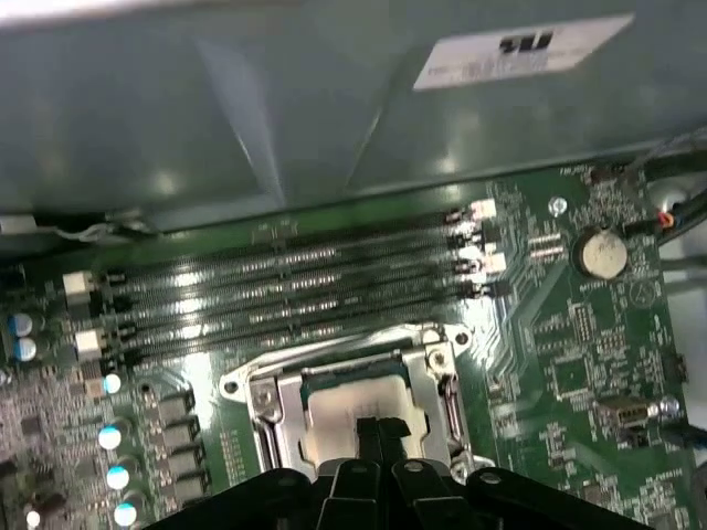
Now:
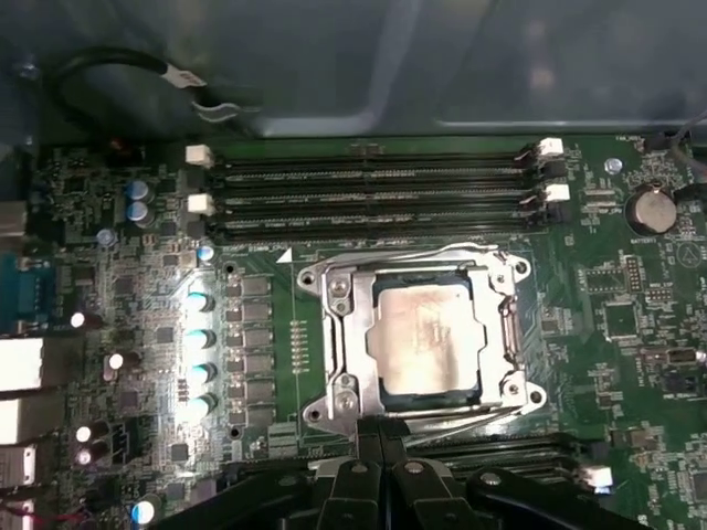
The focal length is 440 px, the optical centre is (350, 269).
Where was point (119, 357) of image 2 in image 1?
[35, 513]
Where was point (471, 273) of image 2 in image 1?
[406, 358]
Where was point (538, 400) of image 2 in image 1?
hidden
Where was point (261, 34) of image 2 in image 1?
[96, 186]
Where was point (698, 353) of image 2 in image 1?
[650, 410]
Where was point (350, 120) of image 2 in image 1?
[252, 204]
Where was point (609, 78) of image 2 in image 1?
[538, 142]
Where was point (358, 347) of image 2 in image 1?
[293, 453]
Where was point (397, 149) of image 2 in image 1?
[312, 225]
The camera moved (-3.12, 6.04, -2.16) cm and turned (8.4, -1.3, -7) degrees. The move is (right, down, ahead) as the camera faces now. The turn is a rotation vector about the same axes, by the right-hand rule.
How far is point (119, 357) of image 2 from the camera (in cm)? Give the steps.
In image 1: (35, 513)
Lens distortion: small
With the camera's turn undone = (35, 513) rotated by (-8.4, 1.3, 7) degrees = (-11, 555)
Shift in y = 555 - 357 = 198 px
Pixels from centre = 555 - 269 = 286 px
Depth = (focal length * move down - pixels from centre * move ahead) / shift = (440 * 6.04 - 286 * (-2.16)) / 198 = (2657.6 - (-617.76)) / 198 = 3275.36 / 198 = 16.5 cm
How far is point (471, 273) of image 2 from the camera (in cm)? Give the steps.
In image 1: (406, 358)
Lens distortion: small
With the camera's turn undone = (406, 358) rotated by (-8.4, 1.3, 7) degrees = (403, 435)
Shift in y = 435 - 273 = 162 px
Pixels from centre = 435 - 269 = 166 px
Depth = (focal length * move down - pixels from centre * move ahead) / shift = (440 * 6.04 - 166 * (-2.16)) / 162 = (2657.6 - (-358.56)) / 162 = 3016.16 / 162 = 18.6 cm
